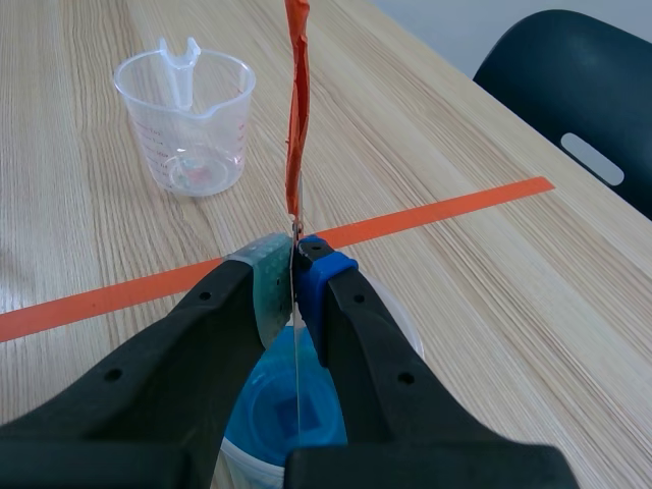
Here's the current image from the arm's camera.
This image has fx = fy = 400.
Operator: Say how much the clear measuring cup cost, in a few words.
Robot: Can't tell from the photo.
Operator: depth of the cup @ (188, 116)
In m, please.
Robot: 0.255 meters or so.
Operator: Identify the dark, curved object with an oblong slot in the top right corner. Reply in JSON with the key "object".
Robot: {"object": "chair"}
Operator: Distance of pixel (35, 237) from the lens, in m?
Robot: Looks like 0.280 meters.
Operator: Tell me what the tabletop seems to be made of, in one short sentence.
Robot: It seems to be made of wood or a wood-look laminate.
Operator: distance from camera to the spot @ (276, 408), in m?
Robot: Somewhere near 0.219 meters.
